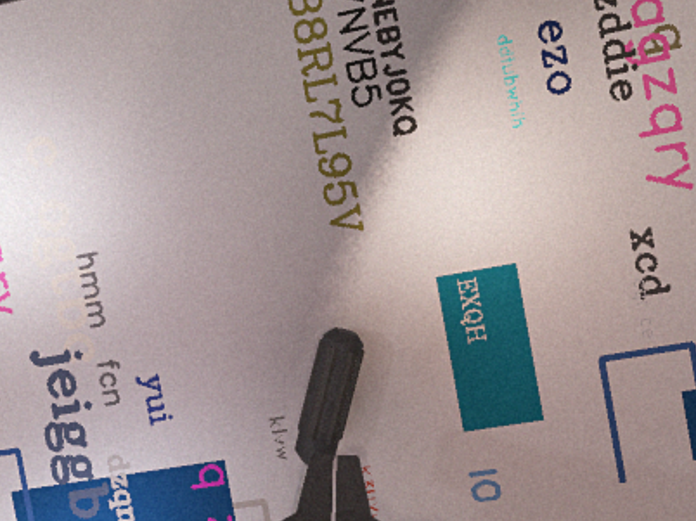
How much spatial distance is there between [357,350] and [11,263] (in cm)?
13.2

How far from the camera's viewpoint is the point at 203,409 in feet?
0.556

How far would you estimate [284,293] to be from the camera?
6.63 inches

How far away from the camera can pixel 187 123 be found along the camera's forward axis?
0.551 feet

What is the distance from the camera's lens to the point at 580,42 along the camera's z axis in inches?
6.52

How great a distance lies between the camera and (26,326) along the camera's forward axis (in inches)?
6.69

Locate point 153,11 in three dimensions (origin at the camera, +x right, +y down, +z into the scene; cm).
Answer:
(-7.0, -8.9, 16.7)

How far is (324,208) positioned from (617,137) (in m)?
0.101

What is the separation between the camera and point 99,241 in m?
0.169

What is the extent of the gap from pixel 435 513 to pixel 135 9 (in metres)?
0.209

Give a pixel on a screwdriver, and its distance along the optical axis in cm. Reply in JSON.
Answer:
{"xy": [328, 397], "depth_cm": 15.4}

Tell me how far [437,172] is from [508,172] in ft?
0.078

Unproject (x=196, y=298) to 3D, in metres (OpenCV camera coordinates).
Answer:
(-0.055, 0.014, 0.169)

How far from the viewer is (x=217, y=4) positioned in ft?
0.548

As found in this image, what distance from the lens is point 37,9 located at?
168 millimetres
